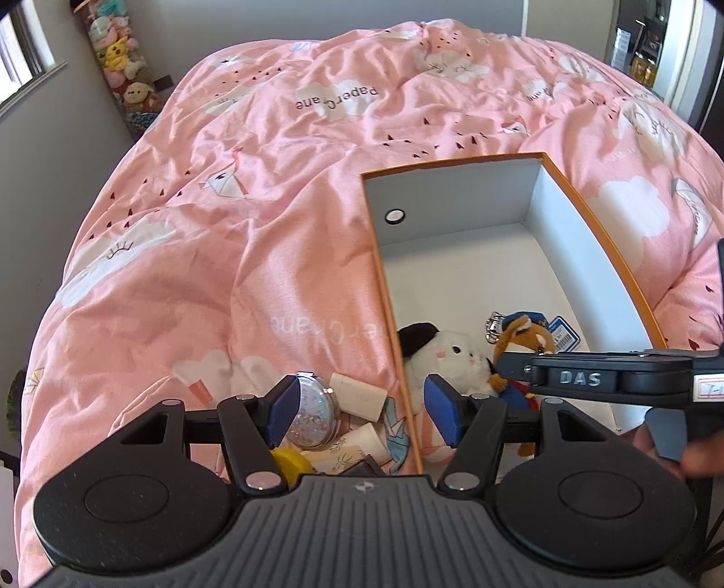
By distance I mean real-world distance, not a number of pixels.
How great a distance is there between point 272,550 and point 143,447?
0.04 m

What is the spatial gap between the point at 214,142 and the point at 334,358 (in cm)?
47.7

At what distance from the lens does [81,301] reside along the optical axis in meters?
0.30

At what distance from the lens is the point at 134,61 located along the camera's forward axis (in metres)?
1.22

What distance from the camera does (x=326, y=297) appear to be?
1.177 ft

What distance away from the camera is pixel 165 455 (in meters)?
0.06

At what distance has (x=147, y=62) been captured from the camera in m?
1.35

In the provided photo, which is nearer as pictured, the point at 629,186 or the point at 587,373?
the point at 587,373

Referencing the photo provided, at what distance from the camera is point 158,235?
389 millimetres

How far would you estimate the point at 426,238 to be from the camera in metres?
0.41

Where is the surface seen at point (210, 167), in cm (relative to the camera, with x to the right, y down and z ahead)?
(-27.3, -24.1, 52.7)

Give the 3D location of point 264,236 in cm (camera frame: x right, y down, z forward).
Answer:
(-11.4, -7.6, 37.6)

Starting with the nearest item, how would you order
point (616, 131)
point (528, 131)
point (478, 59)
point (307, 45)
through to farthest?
point (616, 131) < point (528, 131) < point (478, 59) < point (307, 45)

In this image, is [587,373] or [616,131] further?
[616,131]

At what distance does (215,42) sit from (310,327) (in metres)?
2.02

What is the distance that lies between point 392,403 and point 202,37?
2.15 m

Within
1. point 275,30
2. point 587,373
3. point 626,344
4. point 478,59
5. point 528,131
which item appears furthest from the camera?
point 275,30

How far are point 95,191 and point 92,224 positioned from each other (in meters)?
1.38

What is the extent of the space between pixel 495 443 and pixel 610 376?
86 millimetres

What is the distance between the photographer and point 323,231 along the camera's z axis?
399 millimetres

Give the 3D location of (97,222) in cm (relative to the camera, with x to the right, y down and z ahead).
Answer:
(-46.3, -14.0, 44.4)

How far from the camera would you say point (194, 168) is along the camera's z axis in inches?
20.95
